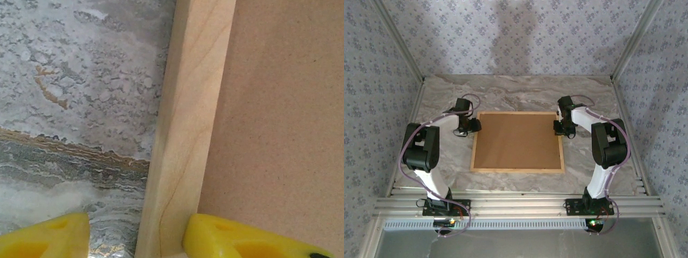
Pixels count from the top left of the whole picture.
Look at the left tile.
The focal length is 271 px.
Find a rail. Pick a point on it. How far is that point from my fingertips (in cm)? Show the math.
Where the fingertips would meet: pixel (141, 227), depth ≈ 9.3 cm
Rail: pixel (189, 98), depth ≈ 8.7 cm
Ahead = object depth - fingertip depth = 8.7 - 9.3 = -0.6 cm
Right of the fingertips ≈ 1.5 cm
Down from the fingertips ≈ -4.4 cm
Distance = √(ahead² + right² + down²) = √((-0.6)² + 1.5² + (-4.4)²) = 4.7 cm
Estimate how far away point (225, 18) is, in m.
0.086
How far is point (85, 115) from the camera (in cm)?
9.4
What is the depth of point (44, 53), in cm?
8.9
